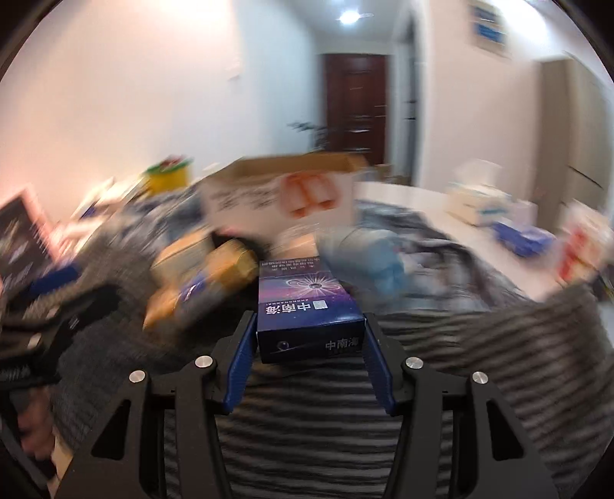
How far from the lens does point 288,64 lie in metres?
1.847

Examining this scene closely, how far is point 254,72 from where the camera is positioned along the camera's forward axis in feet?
4.388

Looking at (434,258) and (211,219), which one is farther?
(211,219)

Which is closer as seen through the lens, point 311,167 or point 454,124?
point 311,167

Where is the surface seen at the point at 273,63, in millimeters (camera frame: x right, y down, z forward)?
(-286, -1712, 1559)

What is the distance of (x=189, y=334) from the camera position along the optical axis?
15.3 cm

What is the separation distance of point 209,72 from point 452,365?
1.484 meters

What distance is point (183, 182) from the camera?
0.564 meters

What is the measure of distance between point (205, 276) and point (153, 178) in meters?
0.563

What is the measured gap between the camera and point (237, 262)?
15.3cm

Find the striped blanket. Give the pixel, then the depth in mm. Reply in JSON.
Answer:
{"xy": [480, 365], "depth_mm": 101}

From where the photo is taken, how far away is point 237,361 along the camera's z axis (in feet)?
0.256

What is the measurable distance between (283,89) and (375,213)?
86.10 inches

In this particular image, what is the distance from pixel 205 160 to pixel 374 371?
1307 mm

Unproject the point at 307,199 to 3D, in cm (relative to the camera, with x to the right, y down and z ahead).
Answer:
(0.1, -6.8, 27.6)

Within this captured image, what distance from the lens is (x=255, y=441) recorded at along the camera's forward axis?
9.7 cm

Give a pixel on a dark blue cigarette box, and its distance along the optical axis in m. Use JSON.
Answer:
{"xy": [305, 303], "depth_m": 0.117}

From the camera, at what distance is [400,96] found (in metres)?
2.690

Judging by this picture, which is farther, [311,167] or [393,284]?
[311,167]
